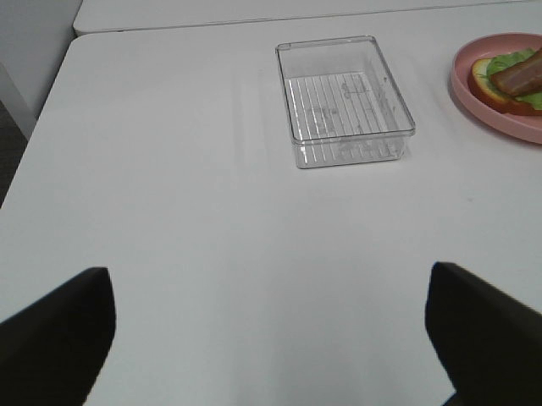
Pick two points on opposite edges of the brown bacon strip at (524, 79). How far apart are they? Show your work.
Real size ≈ 3.8 cm
Opposite edges: (516, 64), (531, 92)
Apparent size = √((531 - 516)² + (92 - 64)²) = 32 px
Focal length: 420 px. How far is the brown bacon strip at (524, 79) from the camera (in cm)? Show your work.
Distance = focal length · real size / apparent size = 420 · 3.8 / 32 = 49.9 cm
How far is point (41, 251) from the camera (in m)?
0.420
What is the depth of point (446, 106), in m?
0.541
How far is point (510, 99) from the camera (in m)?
0.507
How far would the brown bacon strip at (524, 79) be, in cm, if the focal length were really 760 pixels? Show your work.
Distance = focal length · real size / apparent size = 760 · 3.8 / 32 = 90.2 cm
